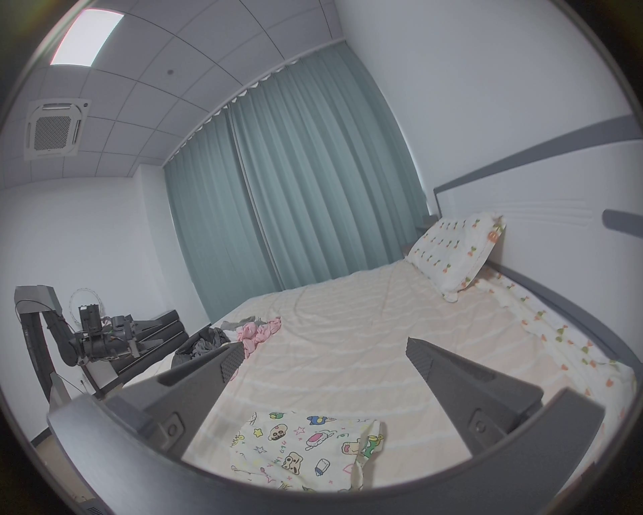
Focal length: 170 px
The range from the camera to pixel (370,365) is 43.6 centimeters.
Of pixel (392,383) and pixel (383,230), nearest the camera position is pixel (392,383).
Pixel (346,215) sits 159.9 centimeters from the camera.
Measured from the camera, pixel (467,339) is 35.9 centimeters away.
